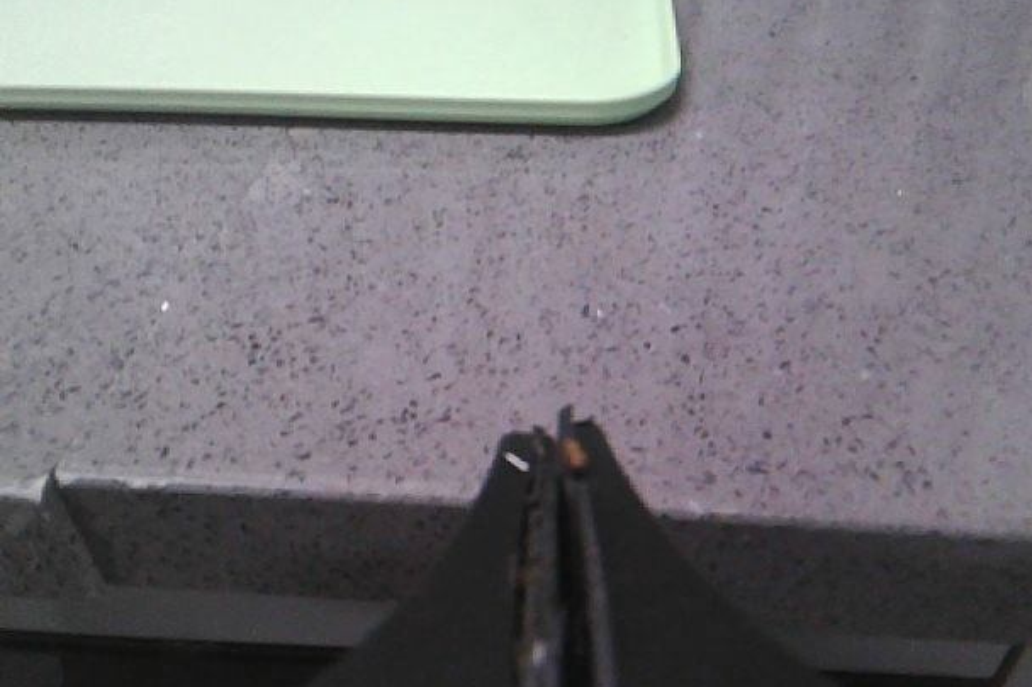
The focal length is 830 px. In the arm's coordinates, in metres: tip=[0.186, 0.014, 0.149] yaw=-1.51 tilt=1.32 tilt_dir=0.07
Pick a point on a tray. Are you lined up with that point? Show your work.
Tray: at (338, 22)
Where the gripper would land if lowered vertically: (570, 670)
Error right in the picture ≈ -0.095 m
Error up in the picture ≈ 0.294 m
Picture right, in the arm's axes = (cos(yaw), sin(yaw)) = (cos(-1.51), sin(-1.51)) = (0.061, -0.998)
Picture up, in the arm's axes = (-sin(yaw), cos(yaw)) = (0.998, 0.061)
Move = error right × picture right + error up × picture up = -0.095 × (0.061, -0.998) + 0.294 × (0.998, 0.061) = (0.288, 0.113) m
Goal = tip + move = (0.186, 0.014) + (0.288, 0.113) = (0.474, 0.127) m
Length of the move = √(0.288² + 0.113²) = 0.309 m
Lined up (within 0.02 m)? 0.309 ≥ 0.02, so no
